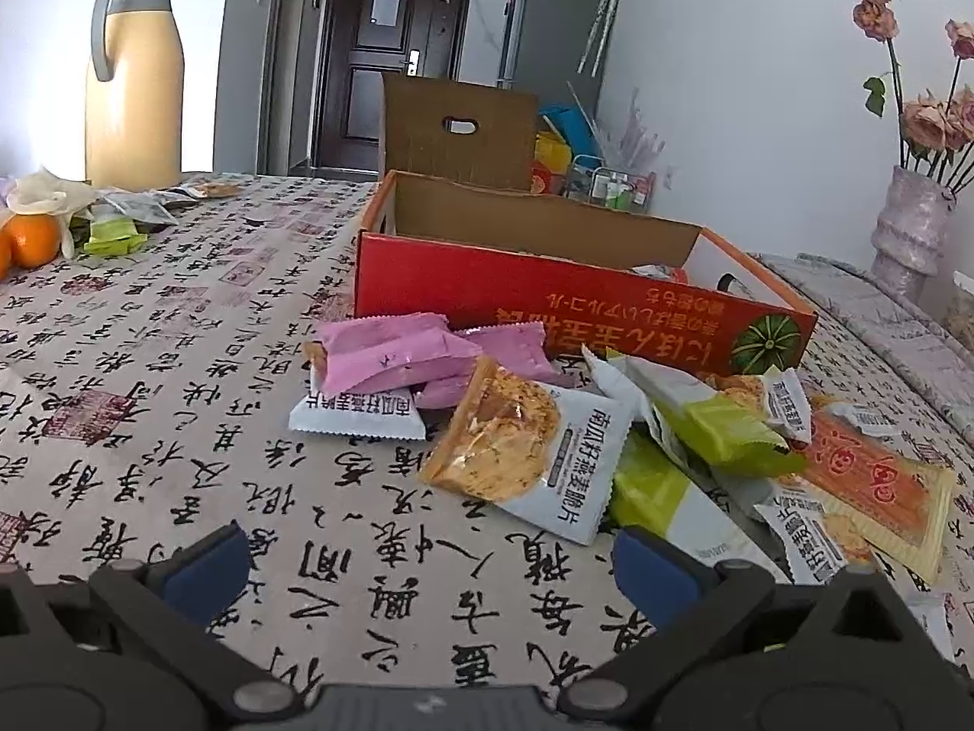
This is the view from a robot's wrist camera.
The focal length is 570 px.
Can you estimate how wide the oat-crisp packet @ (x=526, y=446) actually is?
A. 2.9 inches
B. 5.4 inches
A
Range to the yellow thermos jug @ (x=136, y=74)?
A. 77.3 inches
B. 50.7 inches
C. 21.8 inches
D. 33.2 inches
C
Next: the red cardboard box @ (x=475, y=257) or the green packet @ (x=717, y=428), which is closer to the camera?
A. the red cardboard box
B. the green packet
B
